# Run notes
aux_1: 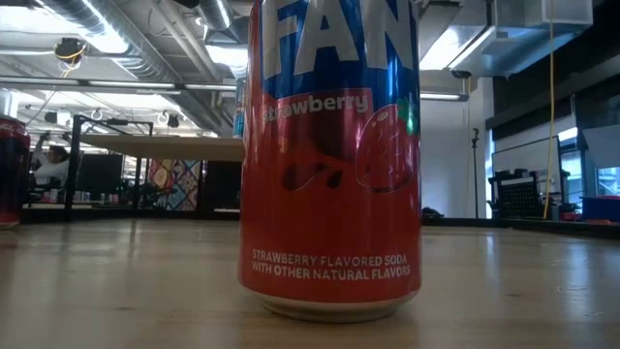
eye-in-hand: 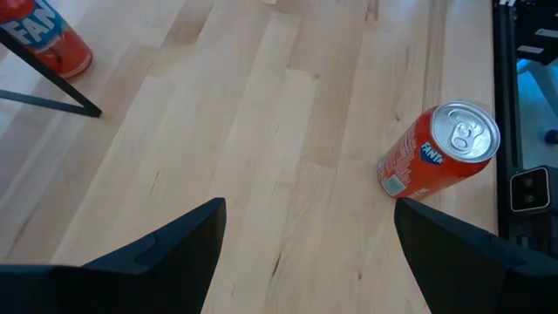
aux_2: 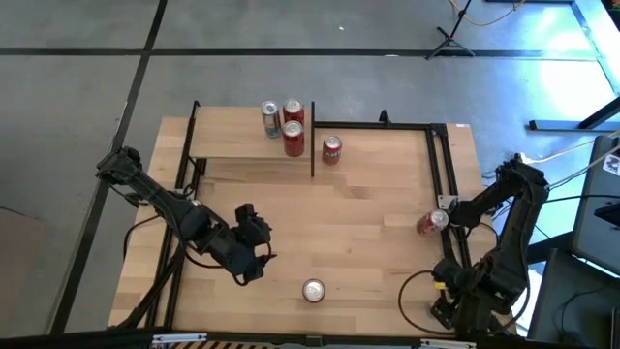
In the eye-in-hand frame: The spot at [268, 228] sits 12.4 inches from the camera.
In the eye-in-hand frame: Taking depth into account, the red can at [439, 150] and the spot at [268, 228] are 7.4 inches apart.
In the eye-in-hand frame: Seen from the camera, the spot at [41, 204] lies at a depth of 12.8 inches.
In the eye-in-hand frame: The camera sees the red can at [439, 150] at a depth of 8.6 inches.
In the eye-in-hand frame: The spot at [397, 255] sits 11.9 inches from the camera.
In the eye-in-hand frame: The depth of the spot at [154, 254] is 2.5 inches.
